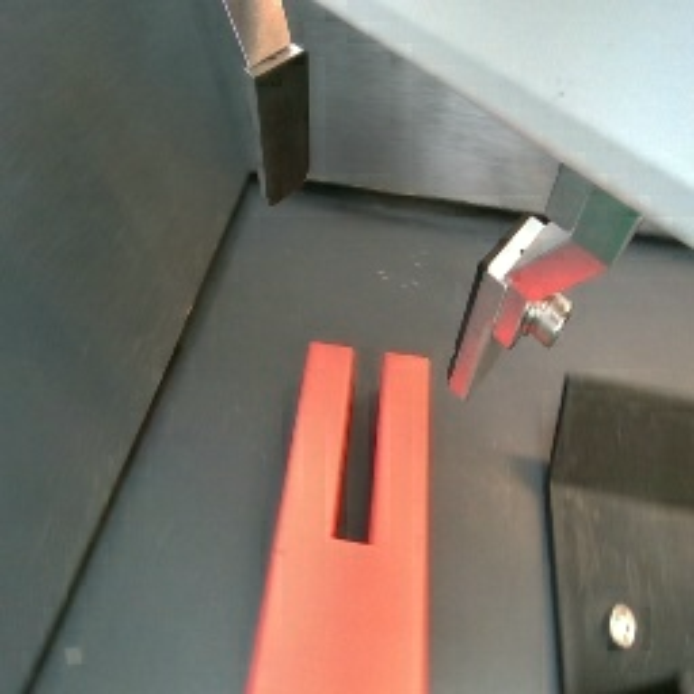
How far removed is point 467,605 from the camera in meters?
0.18

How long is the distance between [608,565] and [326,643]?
12.7 centimetres

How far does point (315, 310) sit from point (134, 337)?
4.07 inches

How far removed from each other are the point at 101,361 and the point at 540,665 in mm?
225

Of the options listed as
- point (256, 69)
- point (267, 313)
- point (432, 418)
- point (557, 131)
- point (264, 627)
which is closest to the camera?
point (557, 131)

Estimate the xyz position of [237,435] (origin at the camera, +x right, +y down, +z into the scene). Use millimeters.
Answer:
(-54, 34, 225)

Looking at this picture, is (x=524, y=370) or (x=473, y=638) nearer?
(x=473, y=638)

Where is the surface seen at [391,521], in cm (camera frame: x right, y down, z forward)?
(2.2, 5.4, 17.8)

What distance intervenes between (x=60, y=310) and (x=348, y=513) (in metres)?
0.16

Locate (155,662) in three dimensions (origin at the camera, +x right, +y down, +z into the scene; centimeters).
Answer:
(-7.7, 9.8, 17.6)

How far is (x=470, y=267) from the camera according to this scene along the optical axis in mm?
280

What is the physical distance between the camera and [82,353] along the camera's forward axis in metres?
0.20

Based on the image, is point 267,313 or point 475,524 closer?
point 475,524

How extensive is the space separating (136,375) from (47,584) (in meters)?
0.08

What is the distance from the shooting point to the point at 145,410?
222 mm

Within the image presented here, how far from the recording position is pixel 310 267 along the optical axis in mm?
282

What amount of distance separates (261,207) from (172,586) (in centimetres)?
20.0

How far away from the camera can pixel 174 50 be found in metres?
0.28

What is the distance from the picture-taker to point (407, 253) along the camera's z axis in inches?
11.29

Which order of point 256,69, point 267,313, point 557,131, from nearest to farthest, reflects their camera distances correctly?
point 557,131 → point 256,69 → point 267,313

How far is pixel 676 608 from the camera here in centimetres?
17.6

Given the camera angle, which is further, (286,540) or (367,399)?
(367,399)

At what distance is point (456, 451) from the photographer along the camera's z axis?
0.22m
